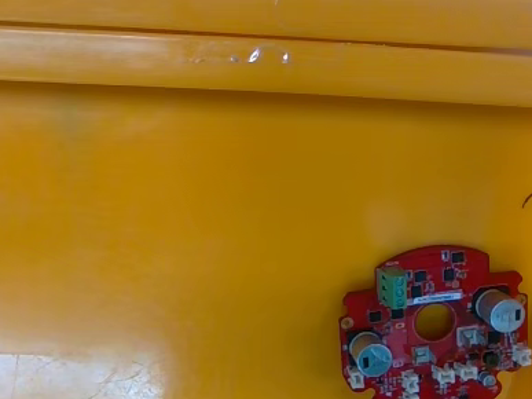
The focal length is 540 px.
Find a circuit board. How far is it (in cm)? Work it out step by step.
Pixel: (430, 332)
Opposite edges: (341, 344), (527, 325)
Size in pixels = √((527 - 341)² + (344 - 325)²) = 187 px
Physical size ≈ 9.1 cm
Distance from the camera = focal length · physical size / size in pixels = 540 · 9.1 / 187 = 26.3 cm
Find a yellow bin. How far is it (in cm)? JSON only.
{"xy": [110, 194], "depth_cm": 23.6}
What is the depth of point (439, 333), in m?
0.263
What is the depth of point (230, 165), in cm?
23.4
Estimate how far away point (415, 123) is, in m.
0.230
